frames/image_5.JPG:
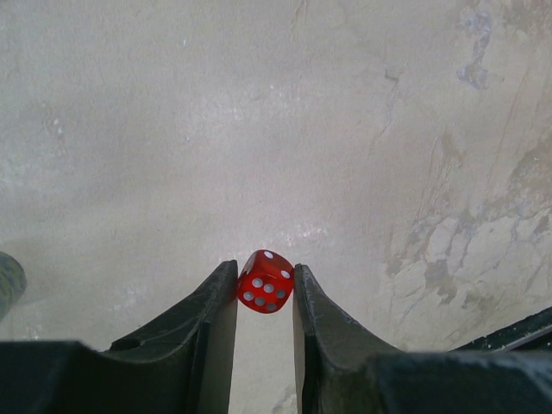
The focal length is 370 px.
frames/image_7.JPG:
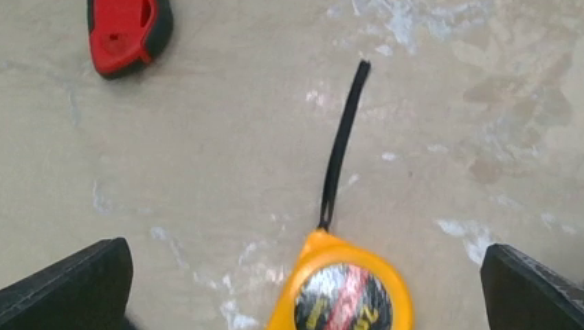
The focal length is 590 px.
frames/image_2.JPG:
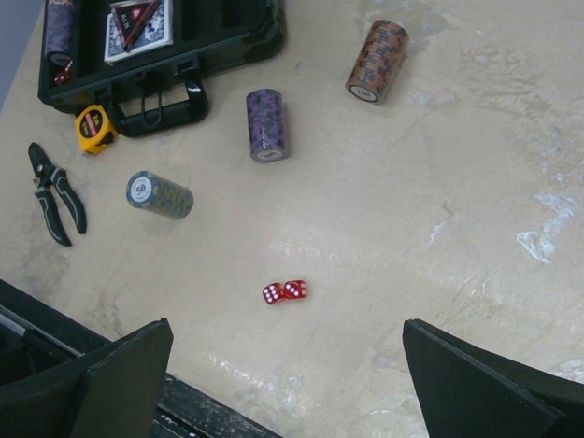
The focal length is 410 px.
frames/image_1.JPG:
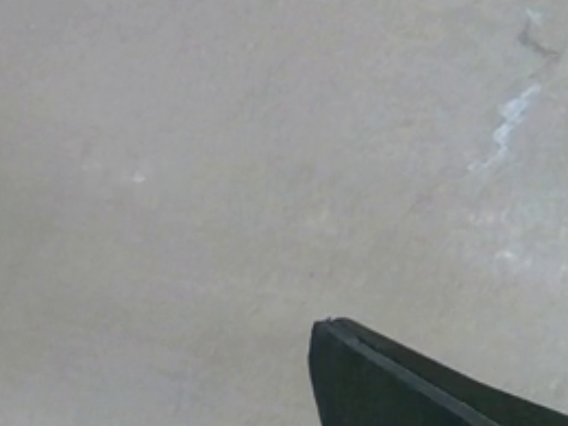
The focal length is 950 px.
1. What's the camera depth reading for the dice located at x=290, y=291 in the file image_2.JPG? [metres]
The camera is 0.394m from the dice located at x=290, y=291 in the file image_2.JPG.
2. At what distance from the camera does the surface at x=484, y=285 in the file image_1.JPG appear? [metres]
It's 0.290m away.
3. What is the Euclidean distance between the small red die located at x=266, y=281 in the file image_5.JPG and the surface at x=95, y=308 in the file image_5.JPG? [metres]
~0.159m
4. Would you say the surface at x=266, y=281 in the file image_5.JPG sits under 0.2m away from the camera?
Yes
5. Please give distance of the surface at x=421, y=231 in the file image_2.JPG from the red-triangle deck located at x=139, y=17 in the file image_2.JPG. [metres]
approx 0.393m
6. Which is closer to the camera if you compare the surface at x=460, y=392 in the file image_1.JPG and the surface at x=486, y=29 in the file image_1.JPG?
The surface at x=460, y=392 in the file image_1.JPG is the nearer one.
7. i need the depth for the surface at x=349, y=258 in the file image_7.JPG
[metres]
Roughly 0.244m from the viewpoint.
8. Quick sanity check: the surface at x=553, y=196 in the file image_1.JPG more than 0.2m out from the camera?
Yes
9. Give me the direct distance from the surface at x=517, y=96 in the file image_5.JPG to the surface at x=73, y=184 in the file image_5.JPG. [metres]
That's roughly 0.349m.
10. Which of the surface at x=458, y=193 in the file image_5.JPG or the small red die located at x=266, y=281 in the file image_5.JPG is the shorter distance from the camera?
I'd say the small red die located at x=266, y=281 in the file image_5.JPG.
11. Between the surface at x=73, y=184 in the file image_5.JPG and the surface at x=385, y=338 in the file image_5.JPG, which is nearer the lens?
The surface at x=73, y=184 in the file image_5.JPG.
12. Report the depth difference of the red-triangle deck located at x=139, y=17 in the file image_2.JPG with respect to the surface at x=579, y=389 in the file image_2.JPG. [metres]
0.390m more distance.
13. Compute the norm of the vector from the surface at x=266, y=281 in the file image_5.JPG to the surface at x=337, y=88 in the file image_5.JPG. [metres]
Just about 0.174m.
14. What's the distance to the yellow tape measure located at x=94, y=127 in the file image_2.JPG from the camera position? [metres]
It's 0.524m away.
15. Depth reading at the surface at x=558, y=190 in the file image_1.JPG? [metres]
Its depth is about 0.288m.
